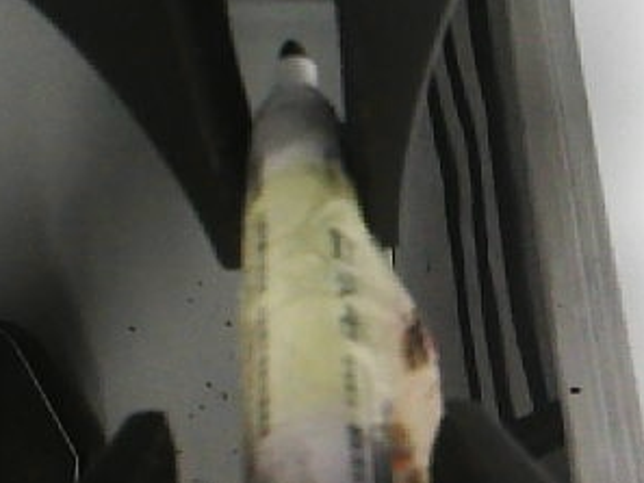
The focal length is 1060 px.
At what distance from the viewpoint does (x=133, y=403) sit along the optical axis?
105.2cm

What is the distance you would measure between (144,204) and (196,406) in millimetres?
224

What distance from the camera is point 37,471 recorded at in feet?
2.961

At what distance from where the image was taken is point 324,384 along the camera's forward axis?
11.1 centimetres

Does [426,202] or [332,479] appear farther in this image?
[426,202]

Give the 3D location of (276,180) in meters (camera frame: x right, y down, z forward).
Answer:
(-0.006, -0.008, 0.137)

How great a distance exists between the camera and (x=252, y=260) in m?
0.131

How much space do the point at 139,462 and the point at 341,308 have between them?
1.24 inches

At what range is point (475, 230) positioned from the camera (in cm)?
48.0

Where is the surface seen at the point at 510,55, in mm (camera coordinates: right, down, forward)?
(56, -56, 314)

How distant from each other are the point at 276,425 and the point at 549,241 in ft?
0.621

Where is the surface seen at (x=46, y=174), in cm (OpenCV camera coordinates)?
(-29.4, -7.2, 112.9)

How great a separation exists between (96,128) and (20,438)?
380 millimetres

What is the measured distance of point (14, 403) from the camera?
2.989ft

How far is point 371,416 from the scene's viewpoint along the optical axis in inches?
4.34

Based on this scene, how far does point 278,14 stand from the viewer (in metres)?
1.171

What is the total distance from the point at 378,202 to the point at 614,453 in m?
0.152

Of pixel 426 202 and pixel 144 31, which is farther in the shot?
pixel 426 202

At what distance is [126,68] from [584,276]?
0.184 meters

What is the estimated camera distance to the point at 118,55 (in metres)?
0.120
